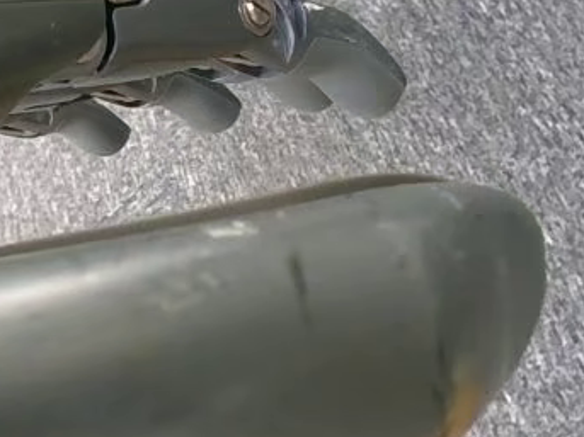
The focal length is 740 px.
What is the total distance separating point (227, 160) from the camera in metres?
0.88

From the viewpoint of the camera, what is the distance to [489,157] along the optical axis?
707 mm

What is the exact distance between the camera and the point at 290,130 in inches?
33.15

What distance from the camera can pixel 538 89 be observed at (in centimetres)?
69.9

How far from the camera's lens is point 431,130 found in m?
0.75

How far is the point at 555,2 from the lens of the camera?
28.00 inches

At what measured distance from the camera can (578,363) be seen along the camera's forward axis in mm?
621

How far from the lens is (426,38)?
2.555 feet

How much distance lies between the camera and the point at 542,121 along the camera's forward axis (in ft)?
2.26
